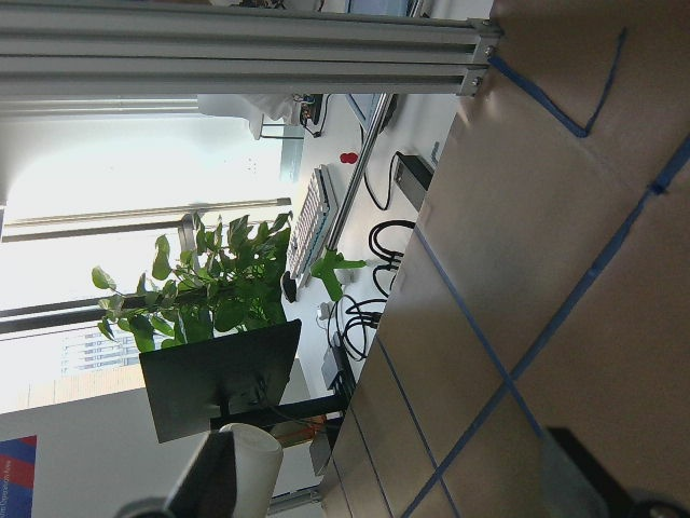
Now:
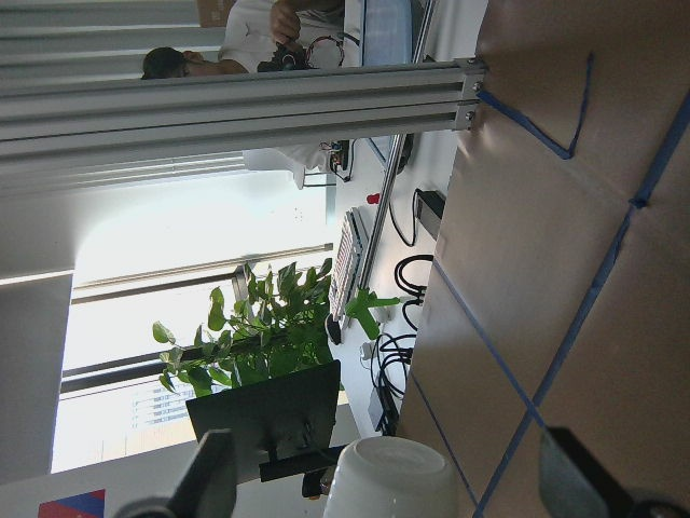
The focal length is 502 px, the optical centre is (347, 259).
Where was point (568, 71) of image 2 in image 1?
[595, 46]
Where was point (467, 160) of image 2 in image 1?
[466, 127]
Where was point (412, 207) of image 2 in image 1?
[389, 170]
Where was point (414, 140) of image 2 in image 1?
[398, 101]
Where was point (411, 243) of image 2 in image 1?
[384, 207]
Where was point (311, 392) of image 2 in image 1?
[268, 350]
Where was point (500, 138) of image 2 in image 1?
[508, 108]
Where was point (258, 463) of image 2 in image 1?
[209, 417]
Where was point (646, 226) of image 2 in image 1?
[660, 213]
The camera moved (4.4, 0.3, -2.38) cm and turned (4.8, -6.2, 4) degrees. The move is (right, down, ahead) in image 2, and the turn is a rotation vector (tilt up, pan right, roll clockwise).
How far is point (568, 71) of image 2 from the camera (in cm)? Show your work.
Same point in image 1: (595, 46)
Lens distortion: small
With the camera's turn undone = (595, 46) rotated by (-4.8, 6.2, -4) degrees = (642, 64)
Shift in x = 642 - 568 = 74 px
Pixels from centre = 642 - 347 = 295 px
Depth = (focal length · move right - pixels from centre · move ahead) / shift = (502 · 4.4 - 295 · (-2.38)) / 74 = (2208.8 - (-702.1)) / 74 = 2910.9 / 74 = 39.3 cm
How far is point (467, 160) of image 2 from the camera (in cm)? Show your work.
Same point in image 1: (466, 127)
Lens distortion: small
With the camera's turn undone = (466, 127) rotated by (-4.8, 6.2, -4) degrees = (514, 158)
Shift in x = 514 - 467 = 47 px
Pixels from centre = 514 - 347 = 167 px
Depth = (focal length · move right - pixels from centre · move ahead) / shift = (502 · 4.4 - 167 · (-2.38)) / 47 = (2208.8 - (-397.46)) / 47 = 2606.26 / 47 = 55.5 cm
